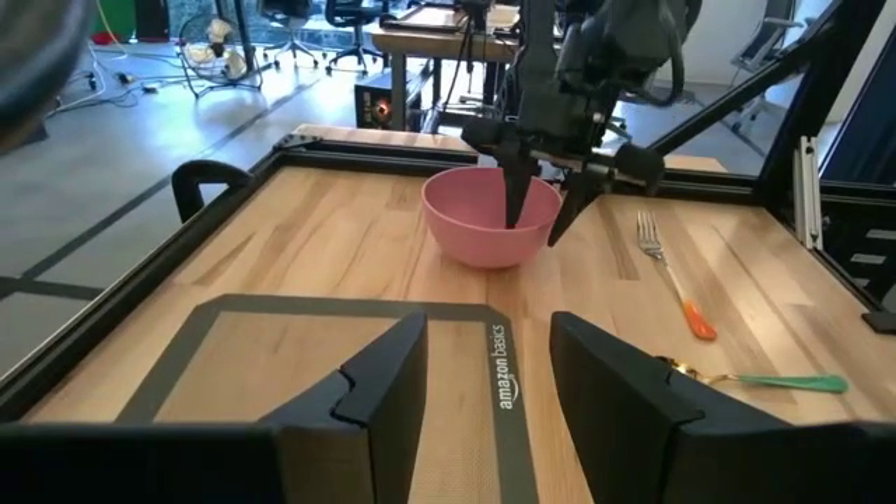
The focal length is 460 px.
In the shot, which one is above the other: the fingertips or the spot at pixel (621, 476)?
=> the fingertips
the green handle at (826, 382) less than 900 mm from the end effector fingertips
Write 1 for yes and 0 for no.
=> 1
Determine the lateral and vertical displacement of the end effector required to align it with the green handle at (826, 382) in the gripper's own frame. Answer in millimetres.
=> right by 311 mm; down by 178 mm
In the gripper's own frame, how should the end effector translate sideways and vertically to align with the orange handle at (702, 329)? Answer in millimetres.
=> right by 230 mm; down by 159 mm
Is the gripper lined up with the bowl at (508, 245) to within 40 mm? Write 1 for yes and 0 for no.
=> 0
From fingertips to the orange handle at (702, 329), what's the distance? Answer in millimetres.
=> ~400 mm
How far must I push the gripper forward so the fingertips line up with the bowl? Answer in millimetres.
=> ~330 mm
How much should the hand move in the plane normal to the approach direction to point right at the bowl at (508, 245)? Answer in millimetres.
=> right by 46 mm; down by 88 mm
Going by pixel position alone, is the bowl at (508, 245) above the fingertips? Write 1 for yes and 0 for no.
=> 1
